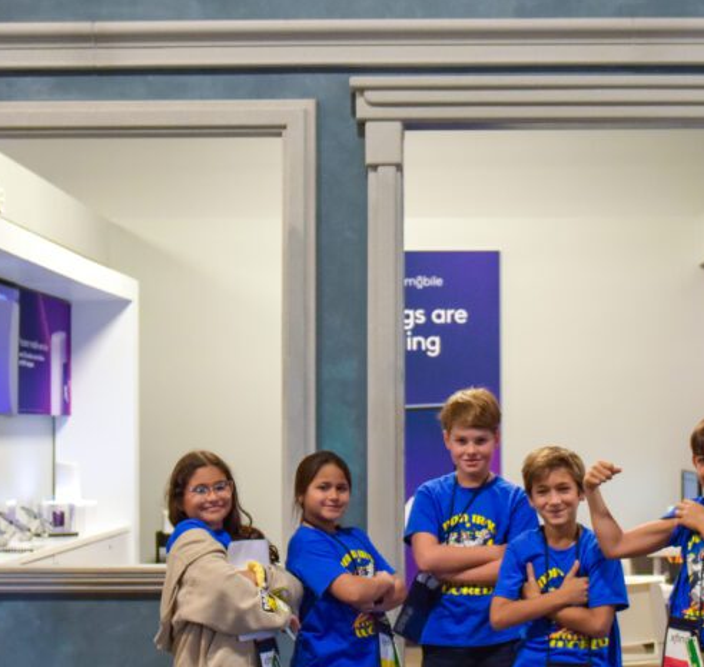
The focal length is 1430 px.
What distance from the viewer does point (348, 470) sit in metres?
4.13

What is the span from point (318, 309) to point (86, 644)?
4.22 ft

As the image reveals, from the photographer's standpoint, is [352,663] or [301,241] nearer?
[352,663]

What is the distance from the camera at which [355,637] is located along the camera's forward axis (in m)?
3.76

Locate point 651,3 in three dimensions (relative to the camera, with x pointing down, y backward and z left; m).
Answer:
(-1.07, -4.59, -0.97)

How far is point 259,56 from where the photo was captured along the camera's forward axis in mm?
4623

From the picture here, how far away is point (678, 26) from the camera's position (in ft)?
14.9

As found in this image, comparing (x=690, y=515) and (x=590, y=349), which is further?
(x=590, y=349)

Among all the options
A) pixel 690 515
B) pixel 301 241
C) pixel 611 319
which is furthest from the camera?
pixel 611 319

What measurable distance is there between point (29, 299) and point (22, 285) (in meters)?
0.16

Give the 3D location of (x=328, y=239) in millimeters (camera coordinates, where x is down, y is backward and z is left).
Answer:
(-302, -4603, 75)

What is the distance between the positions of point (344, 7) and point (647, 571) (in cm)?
443

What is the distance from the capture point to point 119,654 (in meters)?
4.55

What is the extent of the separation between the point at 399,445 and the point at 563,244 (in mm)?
5121

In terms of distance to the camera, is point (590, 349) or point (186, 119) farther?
point (590, 349)

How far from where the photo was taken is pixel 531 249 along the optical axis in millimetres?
9419

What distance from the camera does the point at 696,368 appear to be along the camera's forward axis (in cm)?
924

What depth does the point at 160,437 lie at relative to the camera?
9.76 m

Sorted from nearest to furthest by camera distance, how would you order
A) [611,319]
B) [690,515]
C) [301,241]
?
1. [690,515]
2. [301,241]
3. [611,319]

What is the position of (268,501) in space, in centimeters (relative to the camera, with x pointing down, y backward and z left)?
(115, -978, 57)

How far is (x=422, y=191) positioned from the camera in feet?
31.3

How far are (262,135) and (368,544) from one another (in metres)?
1.47

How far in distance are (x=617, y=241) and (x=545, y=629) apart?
19.8 ft
